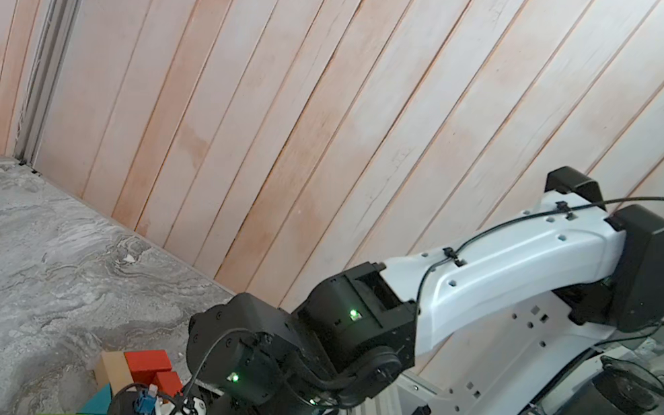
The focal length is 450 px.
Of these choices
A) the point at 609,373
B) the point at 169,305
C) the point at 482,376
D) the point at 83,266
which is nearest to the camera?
the point at 482,376

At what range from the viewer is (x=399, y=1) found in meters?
0.740

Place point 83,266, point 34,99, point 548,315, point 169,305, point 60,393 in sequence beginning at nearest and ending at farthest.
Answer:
point 60,393 → point 548,315 → point 83,266 → point 169,305 → point 34,99

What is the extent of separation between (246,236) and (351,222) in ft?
0.633

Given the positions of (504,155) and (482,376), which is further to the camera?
(504,155)

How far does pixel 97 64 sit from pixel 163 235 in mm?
327

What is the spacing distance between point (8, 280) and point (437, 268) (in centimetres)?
51.0

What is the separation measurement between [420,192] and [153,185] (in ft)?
1.569

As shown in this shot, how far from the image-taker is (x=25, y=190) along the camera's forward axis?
2.161 feet

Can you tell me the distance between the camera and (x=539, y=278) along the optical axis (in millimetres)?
442

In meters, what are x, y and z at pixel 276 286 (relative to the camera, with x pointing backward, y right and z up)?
(-0.888, -0.114, -0.144)

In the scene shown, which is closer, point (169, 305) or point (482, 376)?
point (482, 376)

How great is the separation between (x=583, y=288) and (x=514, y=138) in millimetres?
363

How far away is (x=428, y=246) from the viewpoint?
873 mm

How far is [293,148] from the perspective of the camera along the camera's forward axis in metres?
0.804

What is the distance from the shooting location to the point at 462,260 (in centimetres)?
42.3

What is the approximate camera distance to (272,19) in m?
0.734

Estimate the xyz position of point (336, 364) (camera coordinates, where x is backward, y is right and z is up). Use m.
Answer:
(-0.362, -0.001, -0.113)

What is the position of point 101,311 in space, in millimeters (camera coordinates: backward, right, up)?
(-569, -318, -136)

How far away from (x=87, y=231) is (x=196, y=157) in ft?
0.766

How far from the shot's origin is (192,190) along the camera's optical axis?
82.0 cm

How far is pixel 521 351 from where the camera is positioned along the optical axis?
538 mm

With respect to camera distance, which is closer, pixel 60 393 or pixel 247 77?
pixel 60 393
